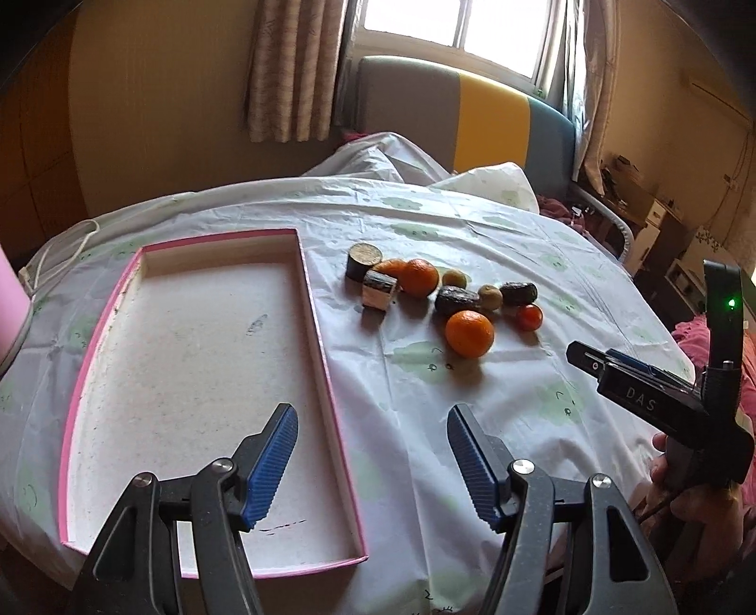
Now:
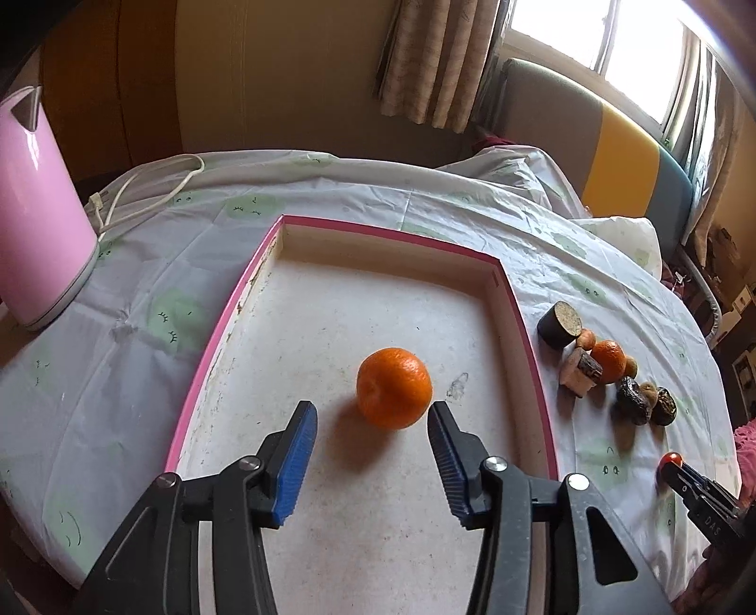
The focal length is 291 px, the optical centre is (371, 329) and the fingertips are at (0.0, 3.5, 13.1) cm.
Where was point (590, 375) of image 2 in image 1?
[381, 288]
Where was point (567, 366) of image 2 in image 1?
[363, 290]
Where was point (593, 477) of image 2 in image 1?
[414, 374]
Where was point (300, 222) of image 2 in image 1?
[154, 248]
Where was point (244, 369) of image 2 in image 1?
[122, 346]
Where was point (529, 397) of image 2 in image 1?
[308, 314]
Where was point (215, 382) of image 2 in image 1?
[104, 359]
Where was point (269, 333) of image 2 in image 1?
[136, 323]
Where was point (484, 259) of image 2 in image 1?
[283, 232]
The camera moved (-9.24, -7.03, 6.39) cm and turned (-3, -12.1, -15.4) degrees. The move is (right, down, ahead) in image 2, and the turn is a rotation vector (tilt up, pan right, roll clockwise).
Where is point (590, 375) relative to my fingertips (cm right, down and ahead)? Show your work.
Match in image 1: (381, 288)
Lens distortion: too large to triangulate
Depth by eye: about 16.7 cm
Right of the camera: about 16.1 cm
Down from the camera: about 3.4 cm
From the fingertips = (right, down, depth) - fingertips = (16.1, 3.4, 16.7) - (0.0, 3.5, 13.1) = (16.1, -0.1, 3.6) cm
If I closed now, would that point be between the fingertips? no
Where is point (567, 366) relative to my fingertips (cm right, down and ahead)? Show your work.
Match in image 1: (363, 290)
Lens distortion: too large to triangulate
Depth by eye: about 18.7 cm
Right of the camera: about 15.1 cm
Down from the camera: about 2.9 cm
From the fingertips = (right, down, depth) - fingertips = (15.1, 2.9, 18.7) - (0.0, 3.5, 13.1) = (15.1, -0.6, 5.6) cm
If I closed now, would that point be between the fingertips? no
